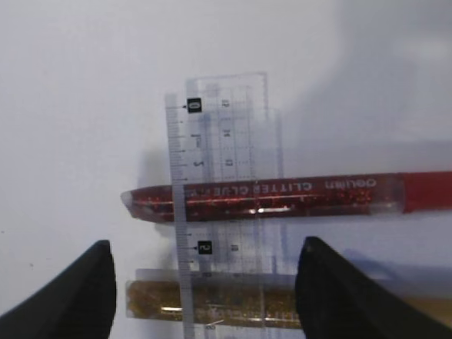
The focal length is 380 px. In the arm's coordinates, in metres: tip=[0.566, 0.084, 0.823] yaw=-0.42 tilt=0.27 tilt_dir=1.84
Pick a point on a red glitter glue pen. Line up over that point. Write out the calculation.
Red glitter glue pen: pixel (284, 196)
Spot straight below the gripper: (211, 229)
Gap right in the picture ≈ 0.025 m
Gap up in the picture ≈ 0.013 m
Picture right, in the arm's axes = (cos(yaw), sin(yaw)) = (cos(-0.42), sin(-0.42)) = (0.913, -0.408)
Picture up, in the arm's axes = (-sin(yaw), cos(yaw)) = (0.408, 0.913)
Move = gap right × picture right + gap up × picture up = 0.025 × (0.913, -0.408) + 0.013 × (0.408, 0.913) = (0.028, 0.002) m
Target = tip + move = (0.566, 0.084) + (0.028, 0.002) = (0.594, 0.086) m
Distance to move = √(0.028² + 0.002²) = 0.028 m
Already lined up (within 0.02 m)? 0.028 ≥ 0.02, so no
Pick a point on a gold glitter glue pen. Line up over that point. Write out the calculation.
Gold glitter glue pen: pixel (252, 304)
Spot straight below the gripper: (211, 229)
Gap right in the picture ≈ 0.015 m
Gap up in the picture ≈ -0.028 m
Picture right, in the arm's axes = (cos(yaw), sin(yaw)) = (cos(-0.42), sin(-0.42)) = (0.913, -0.408)
Picture up, in the arm's axes = (-sin(yaw), cos(yaw)) = (0.408, 0.913)
Move = gap right × picture right + gap up × picture up = 0.015 × (0.913, -0.408) + (-0.028) × (0.408, 0.913) = (0.002, -0.032) m
Target = tip + move = (0.566, 0.084) + (0.002, -0.032) = (0.568, 0.052) m
Distance to move = √(0.002² + (-0.032)²) = 0.032 m
Already lined up (within 0.02 m)? 0.032 ≥ 0.02, so no
